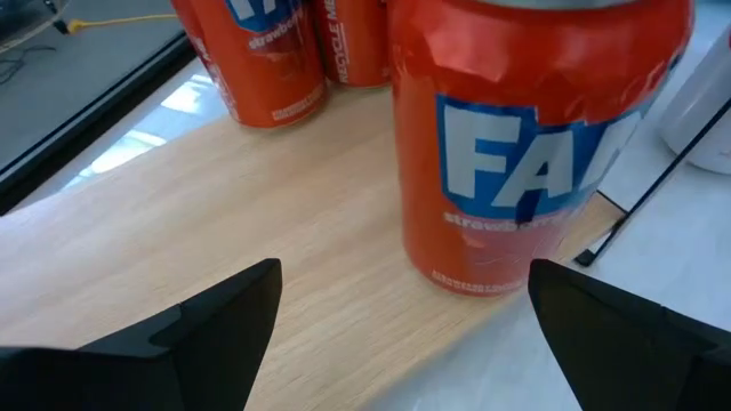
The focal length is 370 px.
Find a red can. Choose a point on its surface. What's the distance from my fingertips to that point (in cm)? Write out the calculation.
Where the fingertips would meet: at (403, 273), depth ≈ 11.0 cm
Red can: at (252, 34), depth ≈ 17.5 cm
Forward = object depth - fingertip depth = 17.5 - 11.0 = 6.5 cm
Right of the fingertips ≈ -6.5 cm
Down from the fingertips ≈ -10.2 cm
Straight-line distance = √(forward² + right² + down²) = √(6.5² + (-6.5)² + (-10.2)²) = 13.7 cm
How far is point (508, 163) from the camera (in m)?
0.084
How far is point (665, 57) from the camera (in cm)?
7.0
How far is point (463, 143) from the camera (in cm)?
8.4
